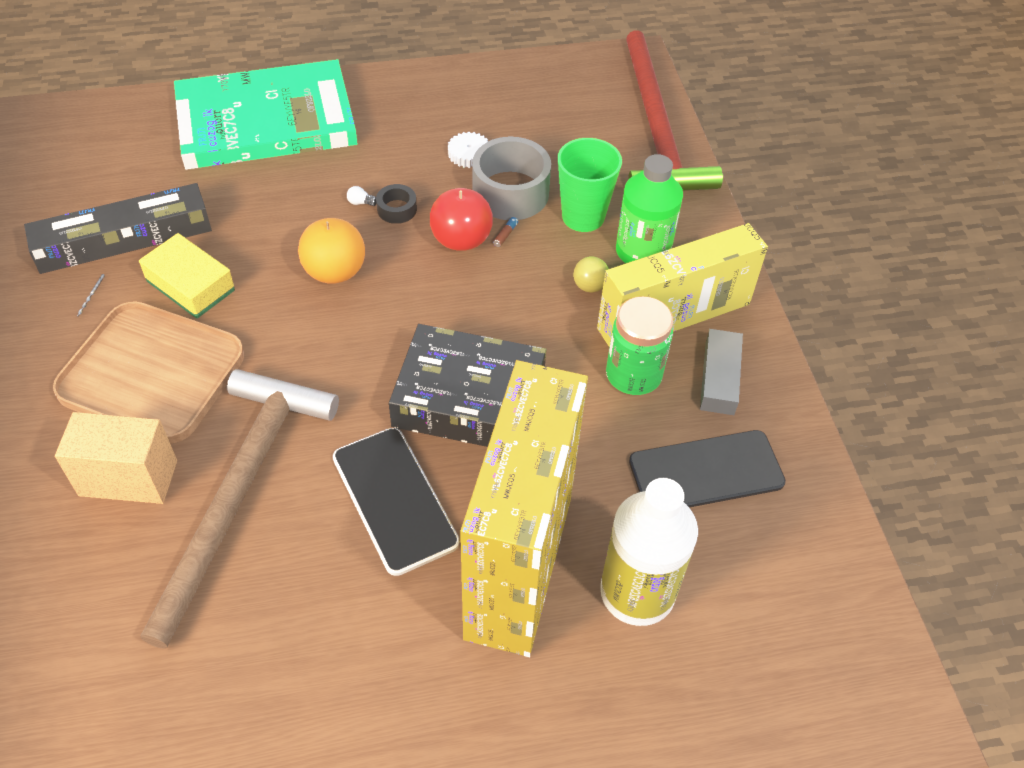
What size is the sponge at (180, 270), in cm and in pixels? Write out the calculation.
True size ~ 9.3 cm
Edges: (154, 250), (221, 300)
Size in pixels = sqrt((221 - 154)**2 + (300 - 250)**2) = 84 px
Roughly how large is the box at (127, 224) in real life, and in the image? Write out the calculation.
True size ~ 19.2 cm
Edges: (29, 249), (204, 206)
Size in pixels = sqrt((204 - 29)**2 + (249 - 206)**2) = 180 px
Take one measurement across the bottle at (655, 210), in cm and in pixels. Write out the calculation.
True size ~ 6.1 cm
Edges: (622, 206), (678, 214)
Size in pixels = sqrt((678 - 622)**2 + (214 - 206)**2) = 57 px
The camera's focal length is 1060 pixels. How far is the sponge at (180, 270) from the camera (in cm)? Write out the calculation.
Depth = focal length * true size / size in pixels = 1060 * 9.3 / 84 = 117.4 cm
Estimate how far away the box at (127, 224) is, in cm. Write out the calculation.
Depth = focal length * true size / size in pixels = 1060 * 19.2 / 180 = 113.1 cm
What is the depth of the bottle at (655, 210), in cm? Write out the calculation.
Depth = focal length * true size / size in pixels = 1060 * 6.1 / 57 = 113.4 cm
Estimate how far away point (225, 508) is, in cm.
98.5
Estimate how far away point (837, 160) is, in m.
2.463
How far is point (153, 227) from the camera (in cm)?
119.1
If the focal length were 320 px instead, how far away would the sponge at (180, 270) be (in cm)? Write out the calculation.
Depth = focal length * true size / size in pixels = 320 * 9.3 / 84 = 35.4 cm
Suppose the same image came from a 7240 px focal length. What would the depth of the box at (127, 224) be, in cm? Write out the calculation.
Depth = focal length * true size / size in pixels = 7240 * 19.2 / 180 = 772.3 cm
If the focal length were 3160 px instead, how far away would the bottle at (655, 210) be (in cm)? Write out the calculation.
Depth = focal length * true size / size in pixels = 3160 * 6.1 / 57 = 338.2 cm
